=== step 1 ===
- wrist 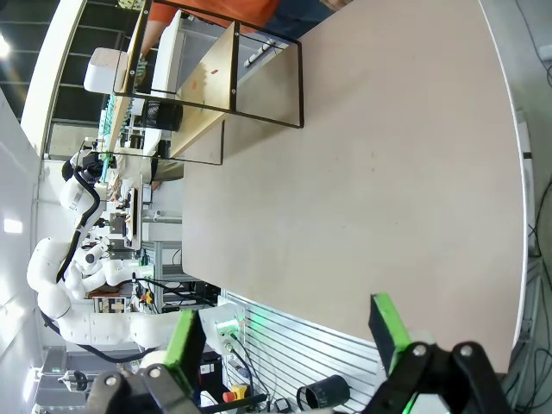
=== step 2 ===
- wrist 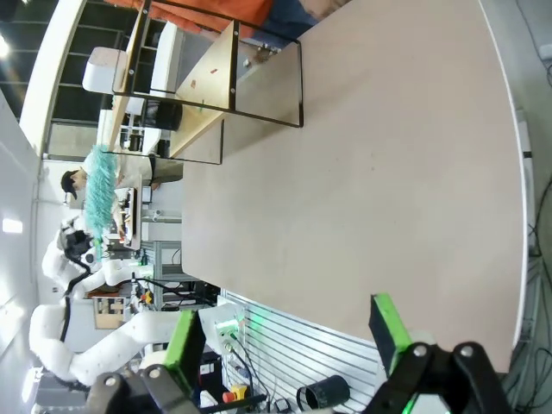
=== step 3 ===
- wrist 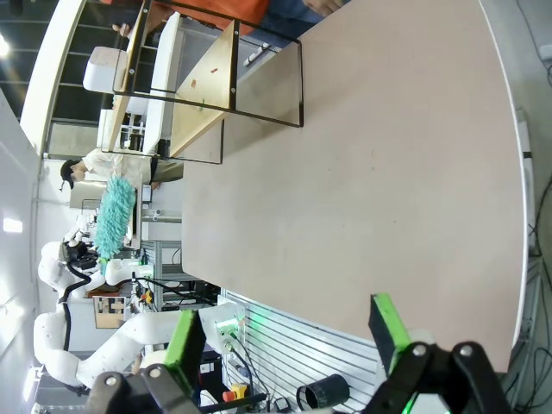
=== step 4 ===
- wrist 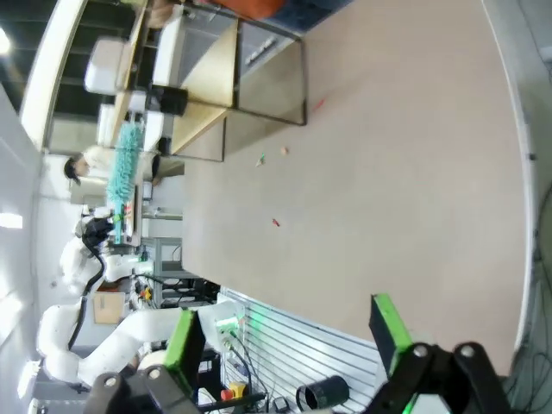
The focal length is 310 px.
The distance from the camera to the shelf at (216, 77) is 57.2 centimetres.
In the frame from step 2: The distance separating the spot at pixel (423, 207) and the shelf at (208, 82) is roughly 47.8 centimetres.
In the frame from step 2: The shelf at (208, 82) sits 59.3 centimetres from the camera.
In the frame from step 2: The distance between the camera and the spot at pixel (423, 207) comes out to 37.7 centimetres.
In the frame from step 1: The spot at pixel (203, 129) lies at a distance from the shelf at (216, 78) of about 11.0 centimetres.
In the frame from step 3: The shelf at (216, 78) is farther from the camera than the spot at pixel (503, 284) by 28.1 centimetres.
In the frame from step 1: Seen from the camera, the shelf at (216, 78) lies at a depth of 56.7 centimetres.
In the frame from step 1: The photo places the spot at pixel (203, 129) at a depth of 61.3 centimetres.
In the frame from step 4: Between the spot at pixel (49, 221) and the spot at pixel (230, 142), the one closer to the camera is the spot at pixel (230, 142).
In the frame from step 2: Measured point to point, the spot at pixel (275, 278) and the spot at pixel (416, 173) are 38.5 centimetres apart.
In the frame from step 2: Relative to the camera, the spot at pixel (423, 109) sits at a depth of 37.4 centimetres.
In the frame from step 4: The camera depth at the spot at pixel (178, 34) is 198.2 centimetres.
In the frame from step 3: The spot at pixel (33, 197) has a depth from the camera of 454.7 centimetres.
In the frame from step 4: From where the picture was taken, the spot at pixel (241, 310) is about 107.1 centimetres away.
